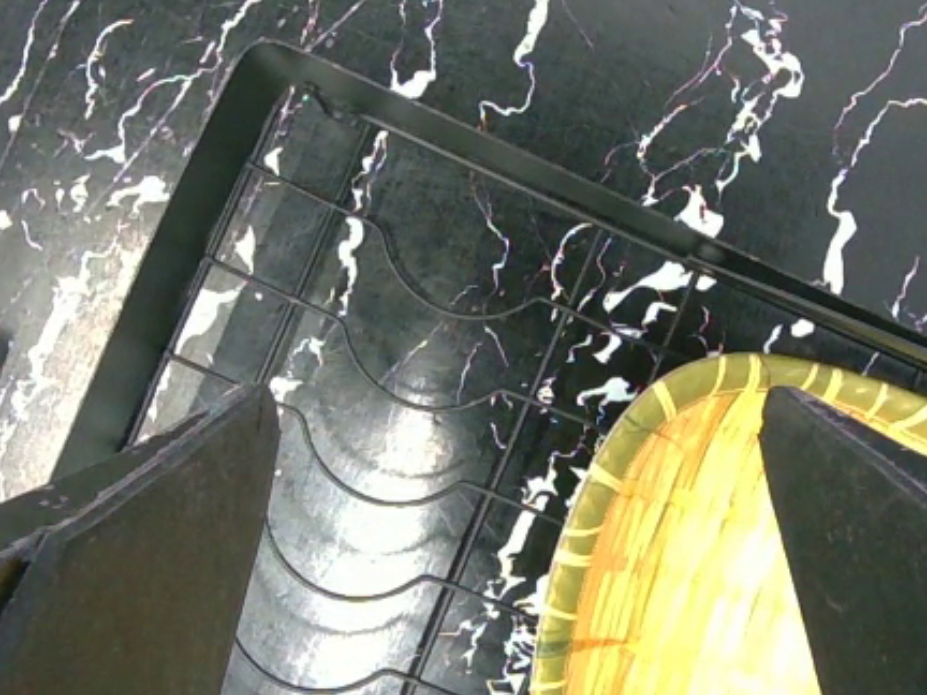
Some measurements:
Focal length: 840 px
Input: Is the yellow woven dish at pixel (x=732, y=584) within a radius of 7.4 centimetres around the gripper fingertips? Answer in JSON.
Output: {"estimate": false}
